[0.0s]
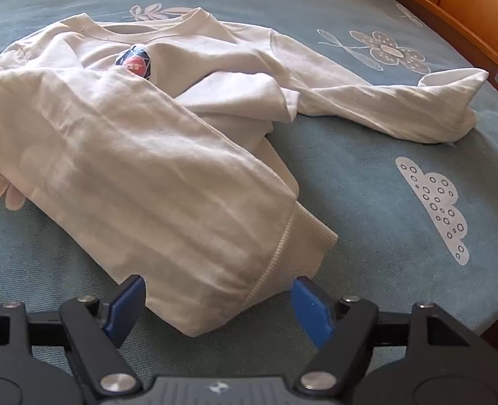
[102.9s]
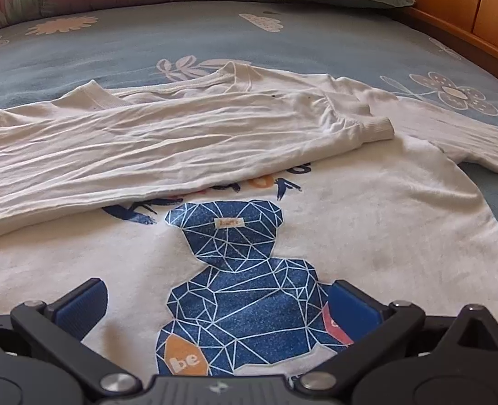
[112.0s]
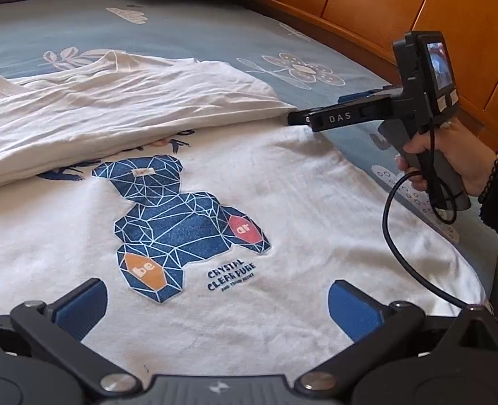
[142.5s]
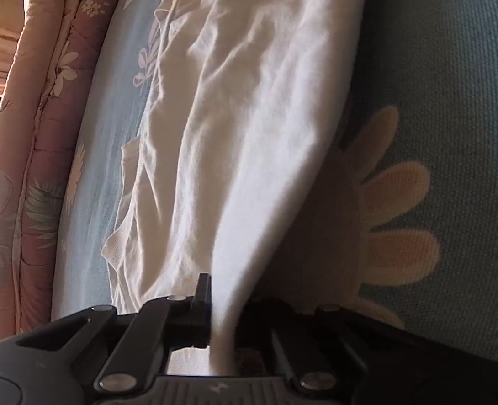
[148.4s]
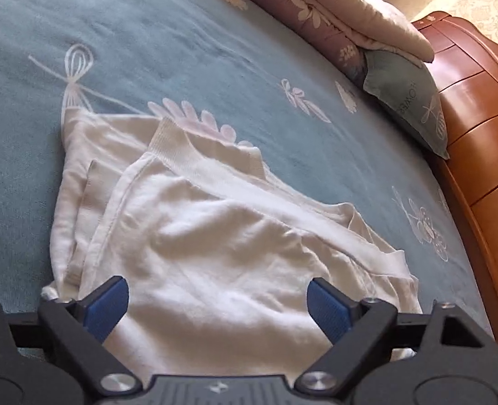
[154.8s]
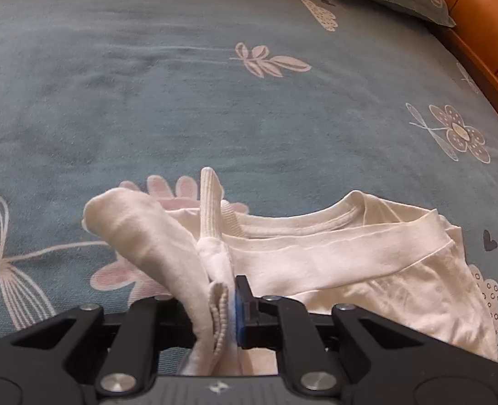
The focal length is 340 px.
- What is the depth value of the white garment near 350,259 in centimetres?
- ~28.8cm
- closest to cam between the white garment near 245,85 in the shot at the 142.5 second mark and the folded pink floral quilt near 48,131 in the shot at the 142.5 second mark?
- the white garment
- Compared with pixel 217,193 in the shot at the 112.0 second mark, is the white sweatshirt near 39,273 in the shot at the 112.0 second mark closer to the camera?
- yep
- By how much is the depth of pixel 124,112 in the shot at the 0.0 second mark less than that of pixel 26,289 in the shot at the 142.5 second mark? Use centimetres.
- 52.7cm
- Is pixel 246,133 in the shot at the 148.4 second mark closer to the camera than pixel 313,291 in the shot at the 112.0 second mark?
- nope
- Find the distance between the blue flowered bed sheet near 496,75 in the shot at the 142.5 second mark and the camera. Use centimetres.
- ~7.7cm
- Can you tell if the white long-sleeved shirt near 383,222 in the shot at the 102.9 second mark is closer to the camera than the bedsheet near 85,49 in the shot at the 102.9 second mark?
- yep
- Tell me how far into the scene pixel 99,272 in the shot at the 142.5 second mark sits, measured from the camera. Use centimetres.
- ~36.7cm
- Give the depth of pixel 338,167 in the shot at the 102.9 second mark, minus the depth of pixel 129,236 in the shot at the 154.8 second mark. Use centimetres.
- 14.5cm
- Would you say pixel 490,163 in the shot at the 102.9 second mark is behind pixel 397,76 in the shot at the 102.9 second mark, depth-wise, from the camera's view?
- nope
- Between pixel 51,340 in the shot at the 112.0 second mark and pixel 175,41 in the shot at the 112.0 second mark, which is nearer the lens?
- pixel 51,340 in the shot at the 112.0 second mark
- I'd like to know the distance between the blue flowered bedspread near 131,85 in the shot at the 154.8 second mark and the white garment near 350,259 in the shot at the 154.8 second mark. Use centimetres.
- ~29.0cm
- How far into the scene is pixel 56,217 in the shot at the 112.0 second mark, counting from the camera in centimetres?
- ~18.4cm
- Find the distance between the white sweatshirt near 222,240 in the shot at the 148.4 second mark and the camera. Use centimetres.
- ~23.9cm
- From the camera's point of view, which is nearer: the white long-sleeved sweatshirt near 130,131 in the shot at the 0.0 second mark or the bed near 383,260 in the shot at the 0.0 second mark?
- the white long-sleeved sweatshirt
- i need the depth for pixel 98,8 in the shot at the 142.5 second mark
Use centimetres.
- ~68.7cm
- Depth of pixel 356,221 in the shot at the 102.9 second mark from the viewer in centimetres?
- ~21.3cm
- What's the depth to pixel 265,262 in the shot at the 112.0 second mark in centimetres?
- ~21.5cm
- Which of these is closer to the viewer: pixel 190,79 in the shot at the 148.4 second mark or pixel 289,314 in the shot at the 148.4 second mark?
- pixel 289,314 in the shot at the 148.4 second mark
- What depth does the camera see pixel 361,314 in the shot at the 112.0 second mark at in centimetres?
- ~11.5cm
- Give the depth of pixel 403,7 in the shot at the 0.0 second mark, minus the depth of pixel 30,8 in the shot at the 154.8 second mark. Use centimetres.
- 43.0cm
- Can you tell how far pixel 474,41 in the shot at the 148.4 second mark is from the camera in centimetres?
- ~122.1cm
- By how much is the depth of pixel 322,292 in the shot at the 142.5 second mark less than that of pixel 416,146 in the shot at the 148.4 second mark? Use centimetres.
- 98.7cm
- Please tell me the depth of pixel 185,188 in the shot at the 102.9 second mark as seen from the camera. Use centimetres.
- ~21.3cm
